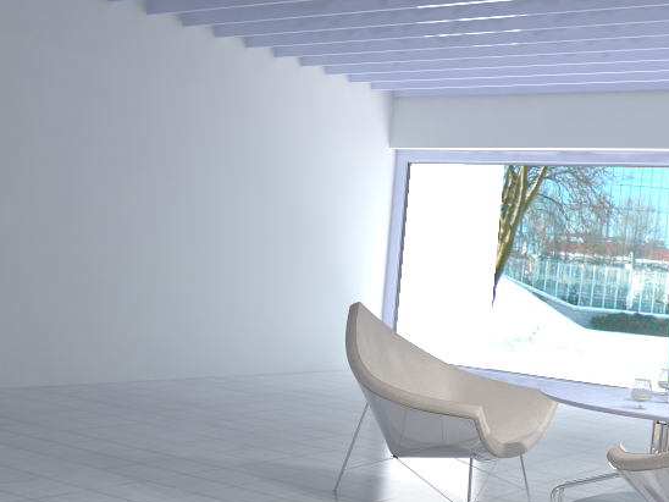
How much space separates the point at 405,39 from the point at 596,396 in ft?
15.1

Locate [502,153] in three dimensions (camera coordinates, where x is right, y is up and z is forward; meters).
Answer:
(1.43, 0.83, 9.39)

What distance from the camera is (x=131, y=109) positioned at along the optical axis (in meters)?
7.16

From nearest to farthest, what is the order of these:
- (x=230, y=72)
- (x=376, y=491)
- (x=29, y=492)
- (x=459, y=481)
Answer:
1. (x=29, y=492)
2. (x=376, y=491)
3. (x=459, y=481)
4. (x=230, y=72)

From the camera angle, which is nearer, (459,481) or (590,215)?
(459,481)

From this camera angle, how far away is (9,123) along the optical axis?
6344mm

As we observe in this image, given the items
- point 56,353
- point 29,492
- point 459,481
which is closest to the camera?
point 29,492

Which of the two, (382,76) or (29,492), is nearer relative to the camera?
(29,492)

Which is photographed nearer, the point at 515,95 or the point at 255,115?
the point at 255,115

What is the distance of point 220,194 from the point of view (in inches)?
313

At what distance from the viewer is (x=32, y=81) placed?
6.47 m

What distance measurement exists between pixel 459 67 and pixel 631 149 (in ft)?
5.13

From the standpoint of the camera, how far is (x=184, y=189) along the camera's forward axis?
7638 mm

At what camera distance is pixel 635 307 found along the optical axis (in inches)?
406

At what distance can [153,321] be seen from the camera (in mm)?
7445

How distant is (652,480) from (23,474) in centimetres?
246

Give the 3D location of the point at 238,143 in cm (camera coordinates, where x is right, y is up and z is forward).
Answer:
(-72, 80, 810)

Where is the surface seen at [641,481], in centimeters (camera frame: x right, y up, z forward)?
(74, -56, 263)

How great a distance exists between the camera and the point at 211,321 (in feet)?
26.1

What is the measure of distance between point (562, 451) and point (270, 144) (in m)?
3.64

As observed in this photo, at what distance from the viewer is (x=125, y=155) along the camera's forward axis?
714 centimetres

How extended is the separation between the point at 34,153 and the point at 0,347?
1.19 meters

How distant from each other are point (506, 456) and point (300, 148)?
5253 mm
